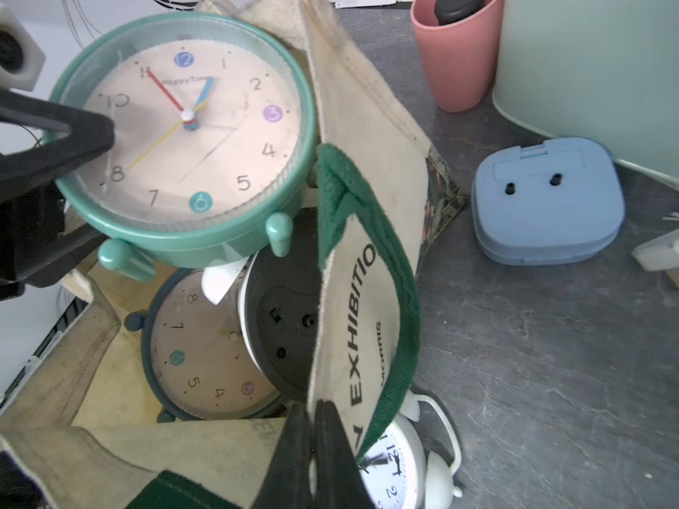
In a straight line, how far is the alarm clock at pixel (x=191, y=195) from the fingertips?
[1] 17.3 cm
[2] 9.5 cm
[2] 9.5 cm
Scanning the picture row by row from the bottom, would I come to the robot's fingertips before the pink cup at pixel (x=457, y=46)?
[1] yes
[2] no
[1] yes
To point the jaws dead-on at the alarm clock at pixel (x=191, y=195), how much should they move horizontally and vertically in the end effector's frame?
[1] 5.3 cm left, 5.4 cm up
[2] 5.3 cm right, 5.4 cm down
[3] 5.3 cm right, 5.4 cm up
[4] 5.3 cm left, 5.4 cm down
[1] 5.3 cm left, 5.4 cm up
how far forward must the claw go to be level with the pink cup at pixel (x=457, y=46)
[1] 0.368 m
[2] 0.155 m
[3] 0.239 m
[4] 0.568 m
[3] 0.239 m
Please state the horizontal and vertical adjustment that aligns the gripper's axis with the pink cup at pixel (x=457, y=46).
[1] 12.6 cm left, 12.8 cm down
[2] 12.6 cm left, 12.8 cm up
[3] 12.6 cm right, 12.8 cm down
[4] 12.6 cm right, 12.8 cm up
[4] 12.6 cm right, 12.8 cm up
